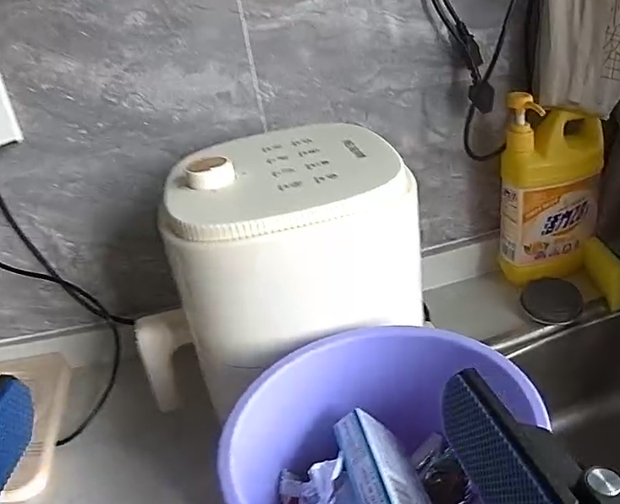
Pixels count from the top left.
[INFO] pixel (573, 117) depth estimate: 0.547 m
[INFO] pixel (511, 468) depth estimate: 0.081 m
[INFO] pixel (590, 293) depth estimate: 0.596 m
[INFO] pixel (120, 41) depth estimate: 0.466 m
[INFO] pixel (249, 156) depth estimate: 0.454 m
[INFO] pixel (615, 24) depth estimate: 0.473 m
